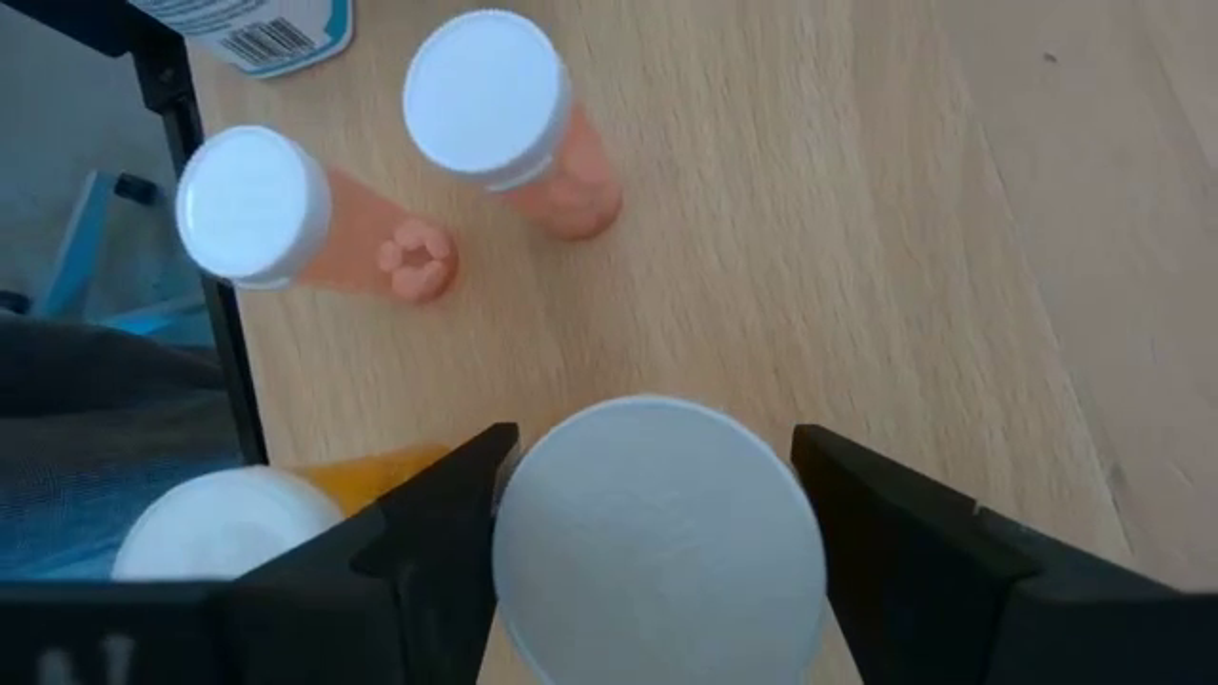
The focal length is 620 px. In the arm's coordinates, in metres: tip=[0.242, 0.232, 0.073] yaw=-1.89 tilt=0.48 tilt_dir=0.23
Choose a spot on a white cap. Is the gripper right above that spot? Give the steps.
White cap: at (655, 543)
Where the gripper would land: (664, 444)
Error right in the image ≈ 0.003 m
Error up in the image ≈ -0.009 m
Image right, in the arm's axes = (cos(yaw), sin(yaw)) = (cos(-1.89), sin(-1.89)) = (-0.314, -0.949)
Image up, in the arm's axes = (-sin(yaw), cos(yaw)) = (0.949, -0.314)
Move = error right * image right + error up * image up = 0.003 * (-0.314, -0.949) + (-0.009) * (0.949, -0.314) = (-0.009, 0.000) m
New position = tip + move = (0.242, 0.232) + (-0.009, 0.000) = (0.233, 0.232) m
Length of the move = sqrt((-0.009)^2 + 0.000^2) = 0.009 m
Lined up (within 0.02 m)? 0.009 < 0.02, so yes
